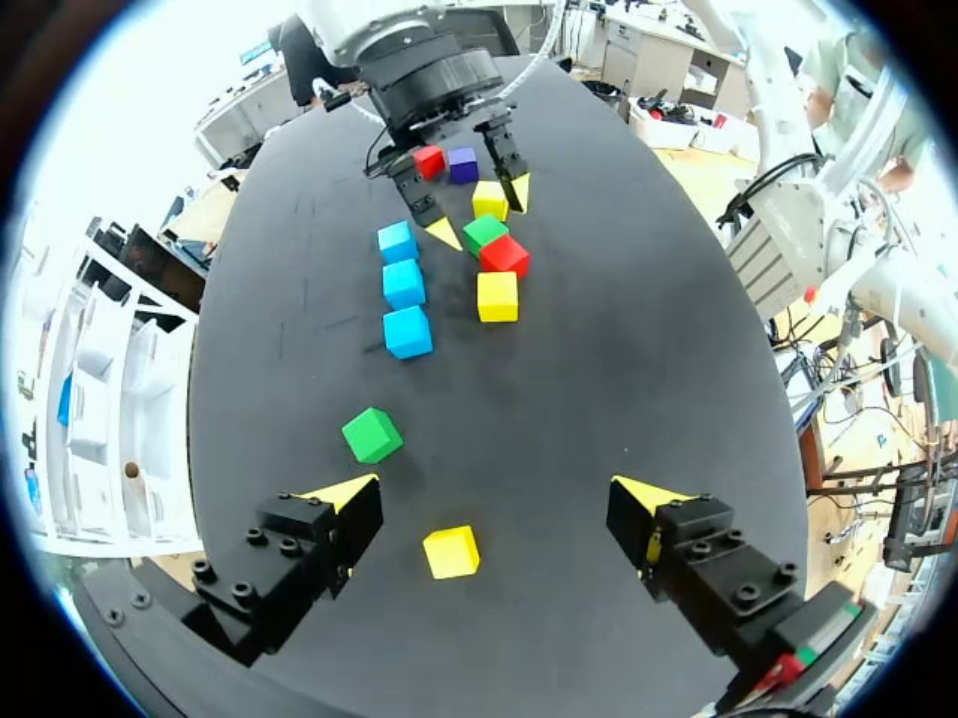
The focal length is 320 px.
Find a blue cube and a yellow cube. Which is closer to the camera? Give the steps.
Blue cube: at (407, 332), depth: about 23.3 cm
Yellow cube: at (451, 546), depth: about 18.5 cm
Depths: 18.5 < 23.3
Closer to the camera: yellow cube
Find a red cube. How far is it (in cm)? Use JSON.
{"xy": [503, 255], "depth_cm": 24.7}
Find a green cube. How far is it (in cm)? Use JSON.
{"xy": [370, 434], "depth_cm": 21.1}
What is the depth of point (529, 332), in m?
0.258
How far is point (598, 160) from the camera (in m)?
0.321
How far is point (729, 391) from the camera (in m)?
0.229
